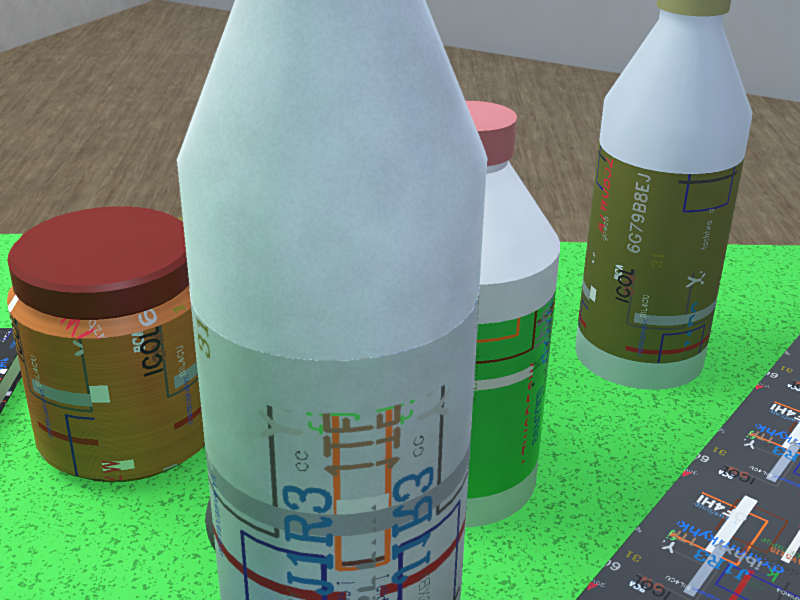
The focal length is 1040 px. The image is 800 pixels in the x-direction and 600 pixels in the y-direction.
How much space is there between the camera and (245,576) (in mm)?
290

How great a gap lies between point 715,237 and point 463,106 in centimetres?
25.0

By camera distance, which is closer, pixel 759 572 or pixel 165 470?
pixel 759 572

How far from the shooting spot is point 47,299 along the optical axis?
38.8 centimetres

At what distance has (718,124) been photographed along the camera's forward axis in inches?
17.03

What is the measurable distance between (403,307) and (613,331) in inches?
10.54

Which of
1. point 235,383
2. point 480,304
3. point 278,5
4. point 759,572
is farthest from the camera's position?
point 480,304

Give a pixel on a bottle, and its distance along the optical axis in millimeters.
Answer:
(663, 202), 448 millimeters

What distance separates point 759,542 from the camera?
0.33 metres

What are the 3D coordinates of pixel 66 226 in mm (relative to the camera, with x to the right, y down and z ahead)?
(-137, -30, 426)

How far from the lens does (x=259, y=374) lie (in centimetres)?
24.9

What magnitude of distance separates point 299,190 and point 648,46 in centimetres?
26.5

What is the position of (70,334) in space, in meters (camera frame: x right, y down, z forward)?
(-0.124, 0.013, 0.390)

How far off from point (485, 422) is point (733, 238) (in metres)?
2.17

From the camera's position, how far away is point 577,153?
2856 mm

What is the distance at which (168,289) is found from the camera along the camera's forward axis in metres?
0.40

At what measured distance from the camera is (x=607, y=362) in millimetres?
498

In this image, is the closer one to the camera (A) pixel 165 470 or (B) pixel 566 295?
(A) pixel 165 470
